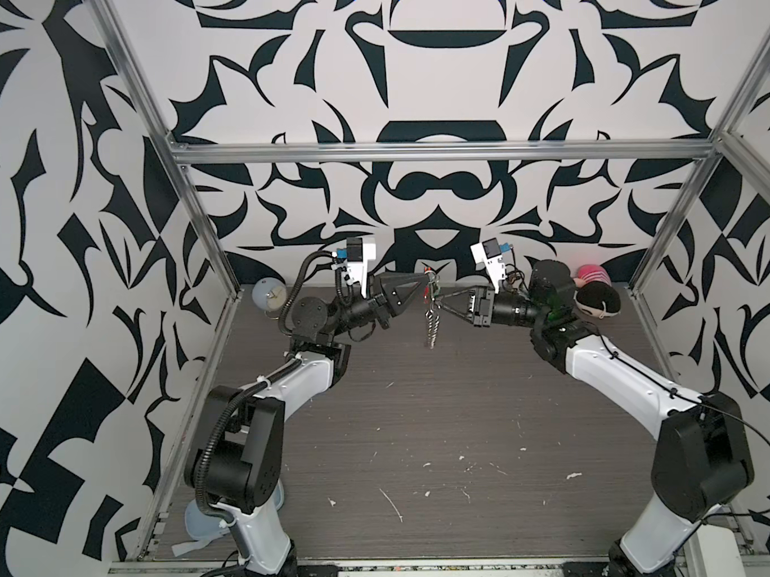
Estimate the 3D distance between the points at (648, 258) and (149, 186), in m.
1.254
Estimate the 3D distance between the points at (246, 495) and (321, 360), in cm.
23.7
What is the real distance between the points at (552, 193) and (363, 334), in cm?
63.4
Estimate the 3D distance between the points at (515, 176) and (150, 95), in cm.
80.8
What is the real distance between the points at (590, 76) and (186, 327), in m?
1.041
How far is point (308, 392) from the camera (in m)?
0.634
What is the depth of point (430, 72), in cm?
84.8
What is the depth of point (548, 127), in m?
0.938
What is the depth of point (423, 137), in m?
0.958
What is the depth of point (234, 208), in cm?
108.9
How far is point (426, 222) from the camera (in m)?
1.126
